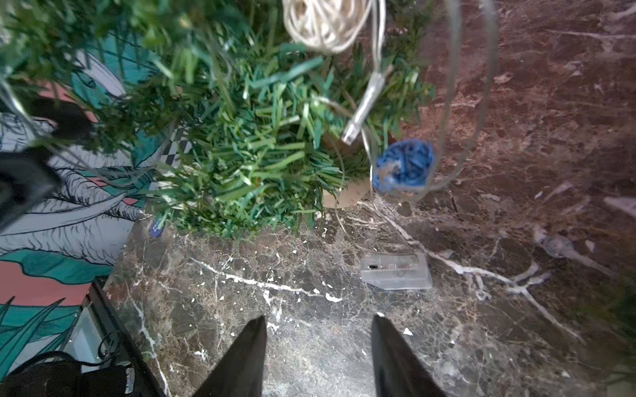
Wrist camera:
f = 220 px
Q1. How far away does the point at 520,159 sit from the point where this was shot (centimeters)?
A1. Approximately 22.2 centimeters.

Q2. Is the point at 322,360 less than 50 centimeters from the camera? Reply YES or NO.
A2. YES.

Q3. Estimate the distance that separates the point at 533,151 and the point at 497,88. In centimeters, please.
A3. roughly 8.0 centimeters

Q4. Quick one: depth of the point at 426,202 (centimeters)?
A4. Looks like 25.0 centimeters.

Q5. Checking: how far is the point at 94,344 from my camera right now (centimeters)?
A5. It's 47.9 centimeters away.

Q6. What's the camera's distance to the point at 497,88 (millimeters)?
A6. 250 millimeters from the camera.

